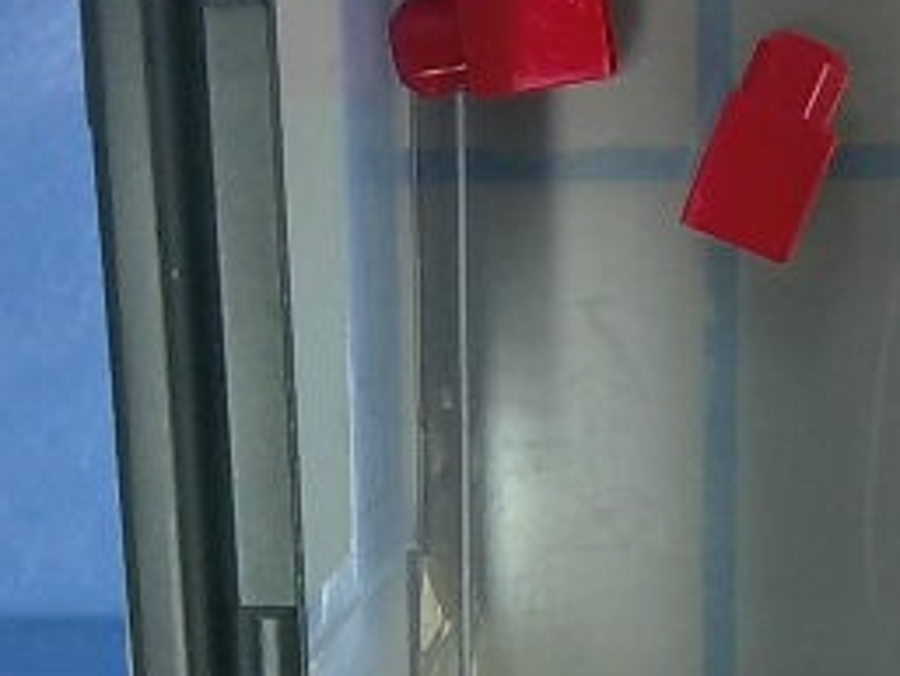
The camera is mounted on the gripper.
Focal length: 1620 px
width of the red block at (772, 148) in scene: 33 millimetres
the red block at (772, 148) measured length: 58 millimetres
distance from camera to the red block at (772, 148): 418 millimetres
